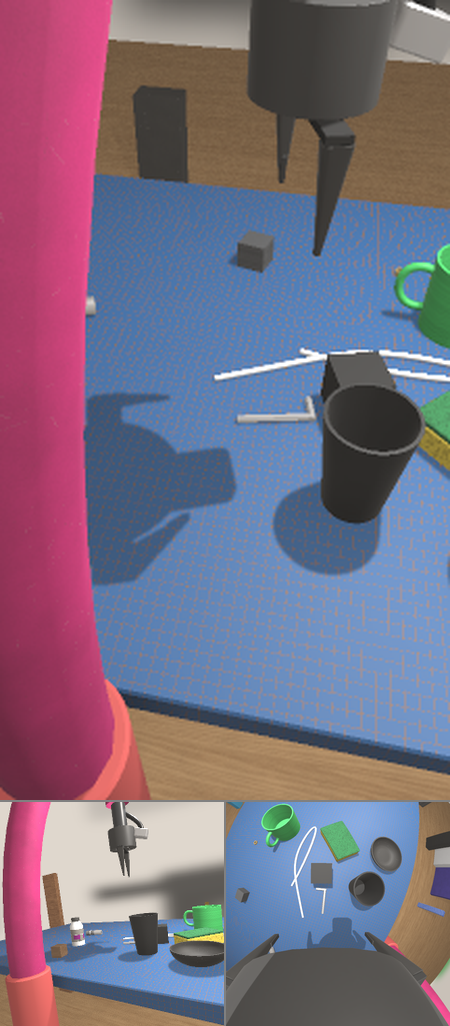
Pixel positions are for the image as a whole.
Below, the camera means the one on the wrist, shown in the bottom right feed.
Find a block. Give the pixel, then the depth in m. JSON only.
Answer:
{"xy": [321, 873], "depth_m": 0.247}

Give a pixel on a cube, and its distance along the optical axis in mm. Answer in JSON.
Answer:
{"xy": [242, 895], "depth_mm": 243}

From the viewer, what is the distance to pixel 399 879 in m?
0.325

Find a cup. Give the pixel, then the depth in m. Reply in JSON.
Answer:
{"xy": [367, 888], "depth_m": 0.298}

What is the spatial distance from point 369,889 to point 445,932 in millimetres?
2755

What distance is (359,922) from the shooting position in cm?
35.1

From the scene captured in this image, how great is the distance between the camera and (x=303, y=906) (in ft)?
1.035

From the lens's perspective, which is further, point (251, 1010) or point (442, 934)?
point (442, 934)

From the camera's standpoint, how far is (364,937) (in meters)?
0.369

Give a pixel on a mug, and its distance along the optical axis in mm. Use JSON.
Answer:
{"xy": [277, 820], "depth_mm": 207}

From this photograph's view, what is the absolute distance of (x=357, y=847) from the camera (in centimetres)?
25.3

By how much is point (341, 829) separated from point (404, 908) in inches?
52.59

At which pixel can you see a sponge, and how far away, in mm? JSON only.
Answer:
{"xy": [339, 840], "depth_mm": 243}

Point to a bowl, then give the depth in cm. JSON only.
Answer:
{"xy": [386, 853], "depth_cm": 29.3}

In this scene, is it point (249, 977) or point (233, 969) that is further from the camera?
point (233, 969)

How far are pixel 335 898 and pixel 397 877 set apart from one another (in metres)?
0.231

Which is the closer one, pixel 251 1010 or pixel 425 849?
pixel 251 1010

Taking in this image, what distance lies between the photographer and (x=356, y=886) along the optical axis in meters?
0.312

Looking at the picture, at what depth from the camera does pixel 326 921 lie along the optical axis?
0.337 metres

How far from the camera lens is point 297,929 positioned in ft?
1.097

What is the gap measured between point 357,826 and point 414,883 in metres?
1.324

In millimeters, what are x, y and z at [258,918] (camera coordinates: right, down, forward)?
(-277, 14, 306)

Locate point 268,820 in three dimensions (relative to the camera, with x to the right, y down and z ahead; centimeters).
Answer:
(-18.5, -26.8, 17.5)
